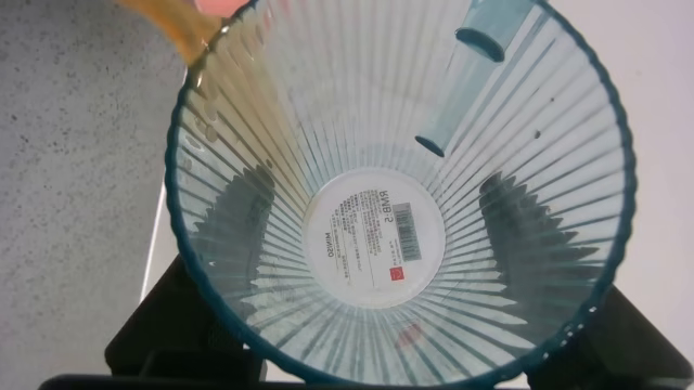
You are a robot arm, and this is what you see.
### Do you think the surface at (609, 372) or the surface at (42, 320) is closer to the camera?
In the comparison between the surface at (609, 372) and the surface at (42, 320), the closer to the camera is the surface at (609, 372).

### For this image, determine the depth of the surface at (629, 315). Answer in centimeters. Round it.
The distance from the camera to the surface at (629, 315) comes out to 7 centimetres.

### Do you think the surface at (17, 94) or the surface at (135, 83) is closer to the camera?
The nearer to the camera, of the surface at (17, 94) and the surface at (135, 83), is the surface at (17, 94).

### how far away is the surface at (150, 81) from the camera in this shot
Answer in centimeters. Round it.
The surface at (150, 81) lies at roughly 32 centimetres from the camera.

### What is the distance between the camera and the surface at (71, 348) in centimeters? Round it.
The camera sees the surface at (71, 348) at a depth of 40 centimetres.

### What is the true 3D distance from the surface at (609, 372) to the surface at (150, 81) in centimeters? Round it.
The surface at (609, 372) and the surface at (150, 81) are 37 centimetres apart.

